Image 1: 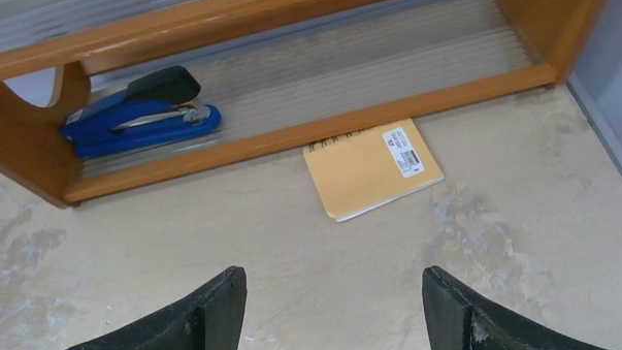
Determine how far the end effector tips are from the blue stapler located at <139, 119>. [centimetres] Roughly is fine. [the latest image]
around 33 cm
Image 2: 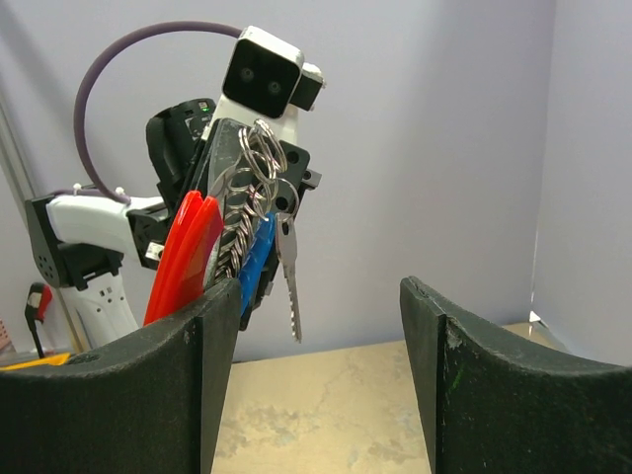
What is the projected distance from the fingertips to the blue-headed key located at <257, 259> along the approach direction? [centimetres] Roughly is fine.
around 3 cm
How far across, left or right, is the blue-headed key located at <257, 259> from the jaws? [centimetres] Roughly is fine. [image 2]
3 cm left
